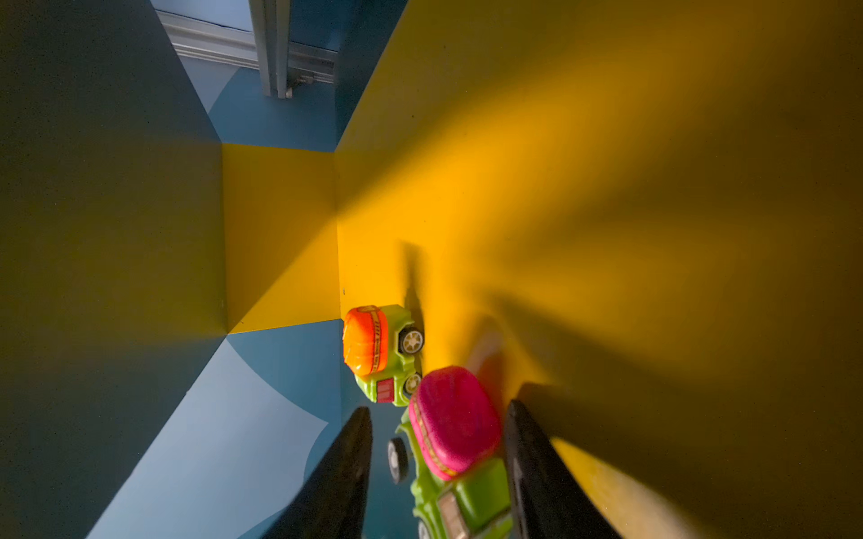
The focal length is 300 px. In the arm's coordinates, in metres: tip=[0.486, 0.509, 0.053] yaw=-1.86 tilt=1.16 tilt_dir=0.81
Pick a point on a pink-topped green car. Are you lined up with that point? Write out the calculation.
Pink-topped green car: pixel (455, 421)
Where the gripper would land if it went straight down: (437, 424)
Offset right in the image ≈ 0.003 m
Offset up in the image ≈ 0.001 m
Image right, in the arm's axes = (cos(yaw), sin(yaw)) = (cos(-1.86), sin(-1.86)) = (-0.285, -0.958)
Image up, in the arm's axes = (-sin(yaw), cos(yaw)) = (0.958, -0.285)
Move = offset right × image right + offset up × image up = 0.003 × (-0.285, -0.958) + 0.001 × (0.958, -0.285) = (0.000, -0.003) m
New position = tip + move = (0.486, 0.509) + (0.000, -0.003) = (0.486, 0.506) m
Distance to move = √(0.000² + (-0.003)²) = 0.003 m
Lined up (within 0.02 m)? 0.003 < 0.02, so yes
